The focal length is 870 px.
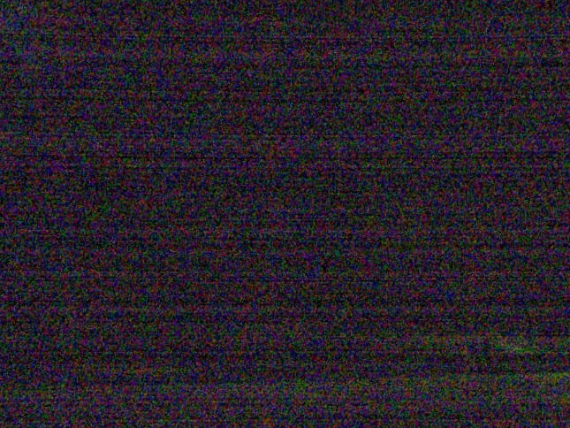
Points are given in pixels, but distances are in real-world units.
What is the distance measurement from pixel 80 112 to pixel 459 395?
5251 cm

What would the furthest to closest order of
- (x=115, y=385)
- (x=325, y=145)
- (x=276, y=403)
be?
(x=325, y=145), (x=276, y=403), (x=115, y=385)

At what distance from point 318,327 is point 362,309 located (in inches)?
104

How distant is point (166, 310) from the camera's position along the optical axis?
30659mm

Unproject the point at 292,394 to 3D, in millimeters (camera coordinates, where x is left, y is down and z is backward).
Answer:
(-67, 1418, -7024)

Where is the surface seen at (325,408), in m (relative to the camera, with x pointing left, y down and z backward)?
(-0.34, 1.58, -7.22)

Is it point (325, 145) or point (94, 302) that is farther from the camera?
point (325, 145)

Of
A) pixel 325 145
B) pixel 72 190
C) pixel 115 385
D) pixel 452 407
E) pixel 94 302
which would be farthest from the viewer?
pixel 72 190

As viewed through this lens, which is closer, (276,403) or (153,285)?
(276,403)

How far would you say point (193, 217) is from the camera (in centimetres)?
3354

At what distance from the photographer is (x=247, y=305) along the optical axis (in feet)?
111

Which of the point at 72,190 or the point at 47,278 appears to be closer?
the point at 47,278

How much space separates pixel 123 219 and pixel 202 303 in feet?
60.3

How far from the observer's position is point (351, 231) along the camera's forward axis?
39.9 metres

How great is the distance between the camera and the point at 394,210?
121ft

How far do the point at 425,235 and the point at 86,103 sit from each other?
1146 inches

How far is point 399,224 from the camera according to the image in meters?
35.3

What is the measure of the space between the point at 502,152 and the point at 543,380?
2760cm

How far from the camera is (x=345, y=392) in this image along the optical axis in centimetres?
724

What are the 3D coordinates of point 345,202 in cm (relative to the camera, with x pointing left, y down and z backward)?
(-250, -44, -3572)

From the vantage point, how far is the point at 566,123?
117 feet

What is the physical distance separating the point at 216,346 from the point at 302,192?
875cm

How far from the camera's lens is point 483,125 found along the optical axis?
30851 mm
